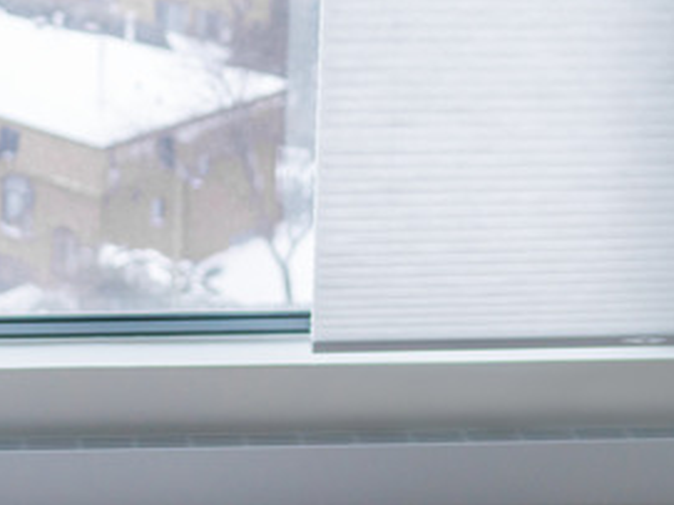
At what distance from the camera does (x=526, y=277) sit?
354 centimetres

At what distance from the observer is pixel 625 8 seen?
3421 millimetres

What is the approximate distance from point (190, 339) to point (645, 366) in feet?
2.93

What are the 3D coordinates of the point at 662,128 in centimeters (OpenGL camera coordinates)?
(61, 23, -350)

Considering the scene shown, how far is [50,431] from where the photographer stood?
139 inches

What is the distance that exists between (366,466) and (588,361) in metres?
0.48

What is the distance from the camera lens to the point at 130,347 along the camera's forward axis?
3611 mm

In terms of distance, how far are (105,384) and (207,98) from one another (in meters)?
0.59

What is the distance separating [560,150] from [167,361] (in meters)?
0.85

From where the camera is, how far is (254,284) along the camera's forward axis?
372 cm

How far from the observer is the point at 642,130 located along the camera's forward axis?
349 centimetres

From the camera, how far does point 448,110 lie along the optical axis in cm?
341

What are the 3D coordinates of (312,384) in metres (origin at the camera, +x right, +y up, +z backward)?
(-0.05, -0.25, -3.59)

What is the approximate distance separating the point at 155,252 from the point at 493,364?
2.28ft

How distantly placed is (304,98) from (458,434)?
72 cm

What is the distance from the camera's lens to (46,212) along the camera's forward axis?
11.7 feet

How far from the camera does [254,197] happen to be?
3648mm

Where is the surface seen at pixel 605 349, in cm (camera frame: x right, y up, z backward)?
(52, -19, -367)
